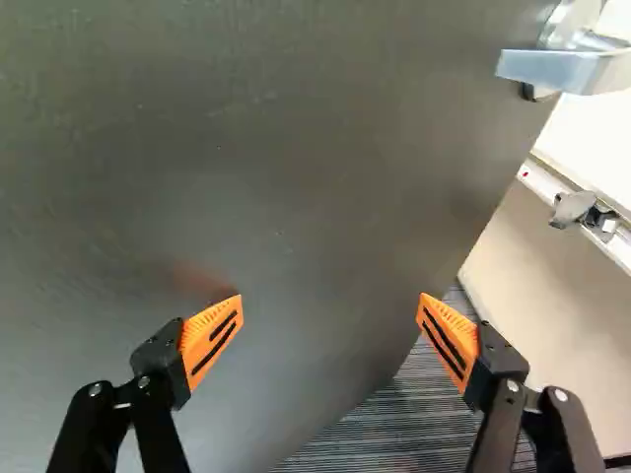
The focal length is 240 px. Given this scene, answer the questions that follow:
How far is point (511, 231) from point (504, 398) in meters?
1.132

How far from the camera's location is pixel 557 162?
2.168 ft

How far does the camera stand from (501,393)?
0.321 feet

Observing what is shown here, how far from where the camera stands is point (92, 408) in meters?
0.091

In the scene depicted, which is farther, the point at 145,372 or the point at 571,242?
the point at 571,242

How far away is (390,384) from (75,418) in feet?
3.343

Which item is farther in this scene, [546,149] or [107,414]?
[546,149]

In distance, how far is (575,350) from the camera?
28.03 inches

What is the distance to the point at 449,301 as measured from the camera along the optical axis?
1.170 m

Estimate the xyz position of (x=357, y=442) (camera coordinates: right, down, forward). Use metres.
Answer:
(0.116, 0.663, 0.787)

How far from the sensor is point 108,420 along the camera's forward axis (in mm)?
98

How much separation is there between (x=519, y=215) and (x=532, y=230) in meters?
0.092

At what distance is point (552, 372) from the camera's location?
777 mm

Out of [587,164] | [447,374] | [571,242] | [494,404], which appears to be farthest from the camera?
[447,374]

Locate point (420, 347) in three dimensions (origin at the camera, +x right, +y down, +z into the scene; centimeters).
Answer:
(42.2, 43.2, 101.4)

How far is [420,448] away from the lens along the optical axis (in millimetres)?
772

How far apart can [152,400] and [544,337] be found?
1142 millimetres

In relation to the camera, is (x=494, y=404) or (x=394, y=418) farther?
(x=394, y=418)

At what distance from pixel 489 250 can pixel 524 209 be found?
23.8 cm

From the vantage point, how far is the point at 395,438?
794 millimetres

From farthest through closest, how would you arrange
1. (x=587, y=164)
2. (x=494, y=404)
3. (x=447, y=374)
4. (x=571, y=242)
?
(x=447, y=374) > (x=571, y=242) > (x=587, y=164) > (x=494, y=404)

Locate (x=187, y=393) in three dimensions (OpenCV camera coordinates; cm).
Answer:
(-7.0, 7.6, 12.1)

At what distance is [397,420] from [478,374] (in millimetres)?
928
